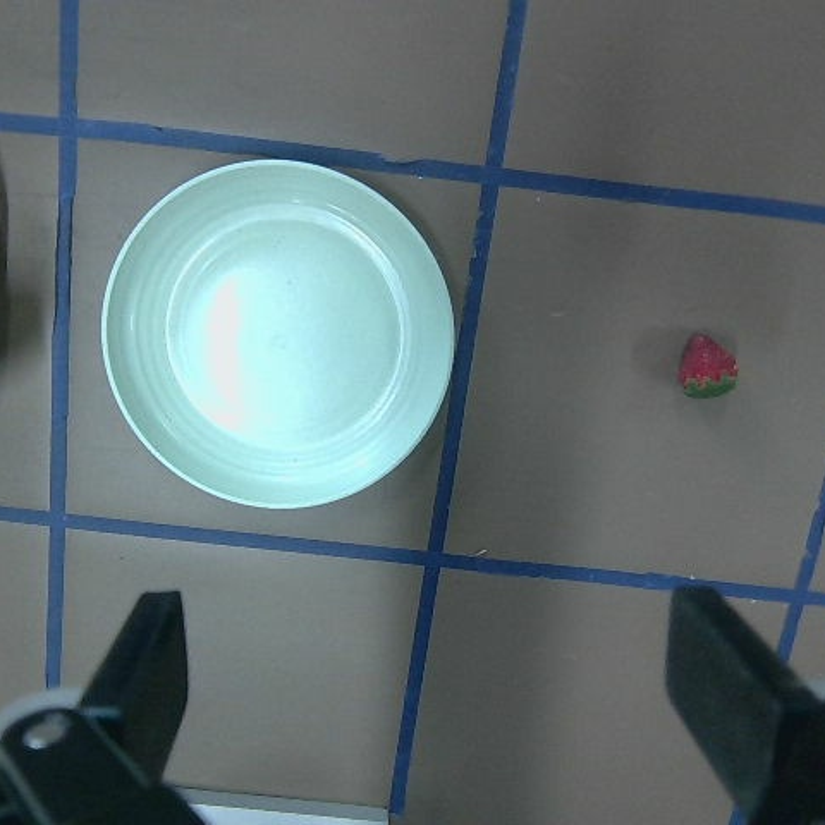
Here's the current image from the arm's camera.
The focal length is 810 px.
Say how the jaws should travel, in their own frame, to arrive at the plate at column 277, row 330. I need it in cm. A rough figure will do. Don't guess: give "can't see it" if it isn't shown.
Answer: Go 7 centimetres to the left, 2 centimetres up and 31 centimetres forward.
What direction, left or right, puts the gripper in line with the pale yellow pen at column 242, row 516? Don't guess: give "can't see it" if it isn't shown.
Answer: can't see it
